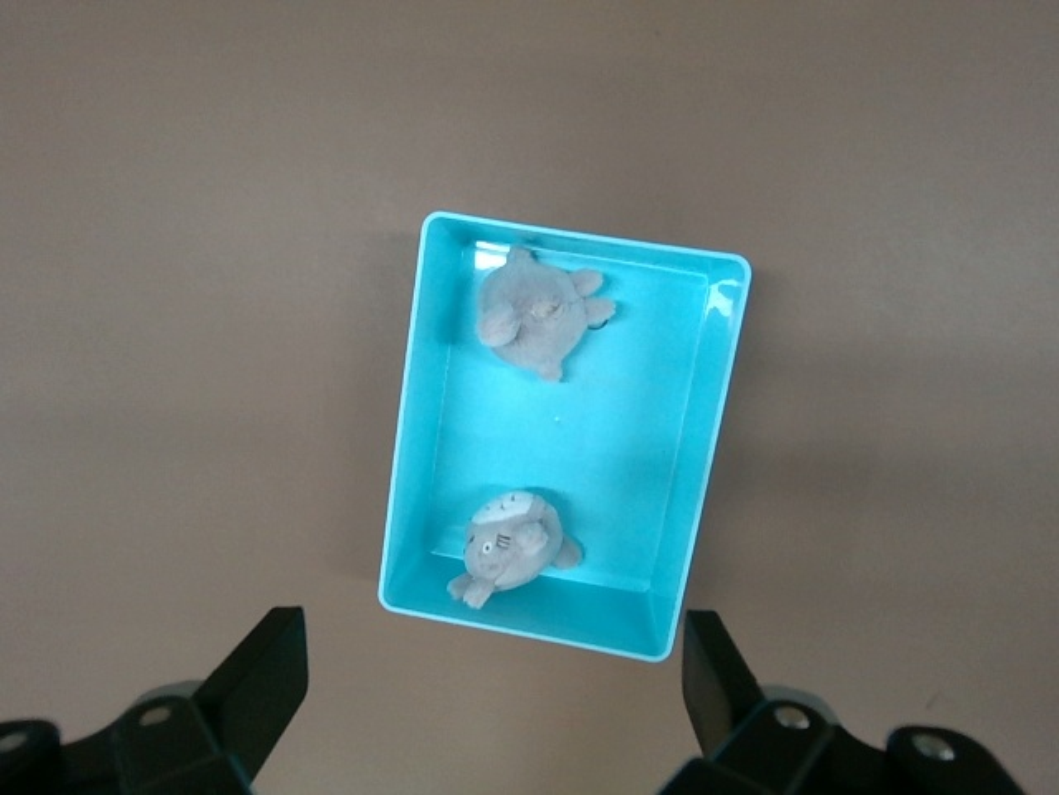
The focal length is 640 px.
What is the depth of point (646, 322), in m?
0.57
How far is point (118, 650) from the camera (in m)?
0.67
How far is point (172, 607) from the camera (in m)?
0.65
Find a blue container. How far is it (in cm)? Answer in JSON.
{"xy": [613, 443], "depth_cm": 58.8}
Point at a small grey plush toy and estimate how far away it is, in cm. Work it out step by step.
Pixel: (535, 307)
Opposite edges: (499, 356), (569, 272)
Apparent span = √((569 - 499)² + (356 - 272)²) = 109 px
Physical span ≈ 9.2 cm
Depth = focal length × physical span / apparent span = 640 × 9.2 / 109 = 54.0 cm
